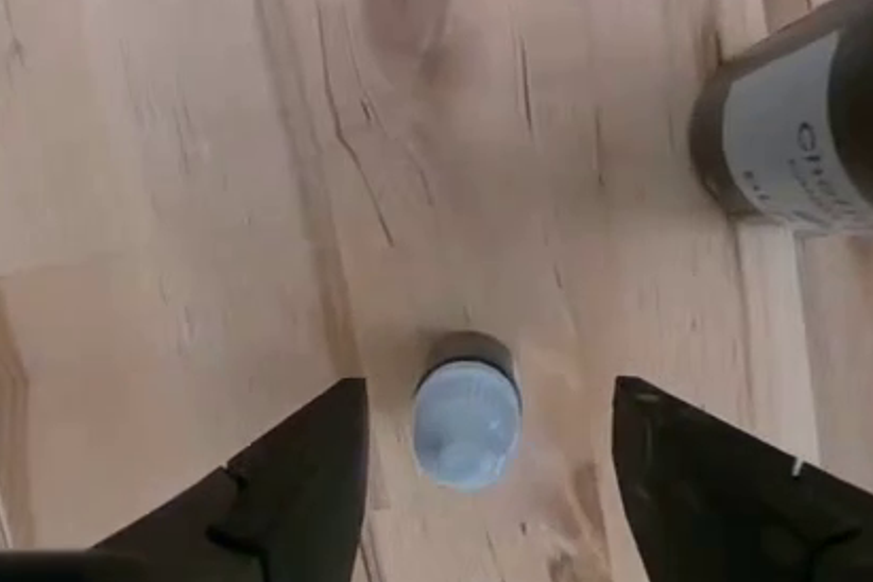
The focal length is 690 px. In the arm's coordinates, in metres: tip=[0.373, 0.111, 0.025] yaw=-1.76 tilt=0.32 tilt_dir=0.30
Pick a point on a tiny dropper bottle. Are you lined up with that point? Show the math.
Tiny dropper bottle: pixel (466, 425)
Where the gripper would land: (498, 401)
Error right in the image ≈ -0.004 m
Error up in the image ≈ -0.002 m
Image right, in the arm's axes = (cos(yaw), sin(yaw)) = (cos(-1.76), sin(-1.76)) = (-0.188, -0.982)
Image up, in the arm's axes = (-sin(yaw), cos(yaw)) = (0.982, -0.188)
Move = error right × image right + error up × image up = -0.004 × (-0.188, -0.982) + (-0.002) × (0.982, -0.188) = (-0.001, 0.004) m
Goal = tip + move = (0.373, 0.111) + (-0.001, 0.004) = (0.372, 0.115) m
Distance to move = √((-0.001)² + 0.004²) = 0.004 m
Lined up (within 0.02 m)? 0.004 < 0.02, so yes
